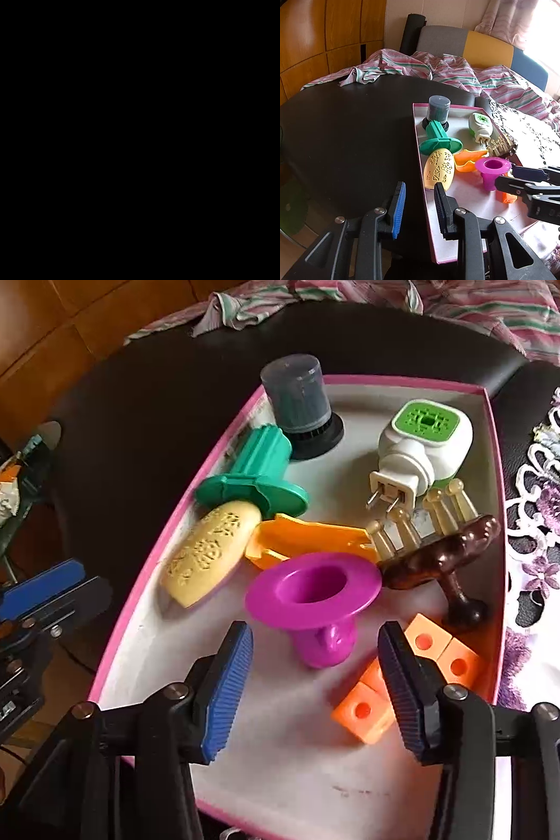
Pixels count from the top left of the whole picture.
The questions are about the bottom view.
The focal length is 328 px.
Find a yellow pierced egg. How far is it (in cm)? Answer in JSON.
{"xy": [210, 557], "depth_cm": 17.6}
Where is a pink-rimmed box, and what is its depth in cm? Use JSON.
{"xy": [156, 555], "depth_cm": 18.4}
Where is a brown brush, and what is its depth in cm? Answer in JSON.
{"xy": [442, 557], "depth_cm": 11.9}
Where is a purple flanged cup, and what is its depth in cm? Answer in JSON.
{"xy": [316, 588], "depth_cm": 14.9}
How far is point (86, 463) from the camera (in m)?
0.342
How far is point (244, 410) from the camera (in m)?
0.248
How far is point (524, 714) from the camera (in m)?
0.067
